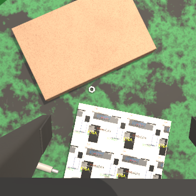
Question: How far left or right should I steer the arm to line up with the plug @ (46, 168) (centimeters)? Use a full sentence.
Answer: The left-right offset of the plug @ (46, 168) with respect to the end effector is 10.3 cm left.

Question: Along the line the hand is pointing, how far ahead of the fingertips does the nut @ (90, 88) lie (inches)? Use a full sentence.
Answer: Along the gripper's pointing direction, the nut @ (90, 88) lies ahead of the fingertips by 9.5 in.

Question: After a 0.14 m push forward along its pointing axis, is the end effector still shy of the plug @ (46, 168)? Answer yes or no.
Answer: yes

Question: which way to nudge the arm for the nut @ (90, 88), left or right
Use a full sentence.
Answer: The side of the gripper that the nut @ (90, 88) is on is the left.

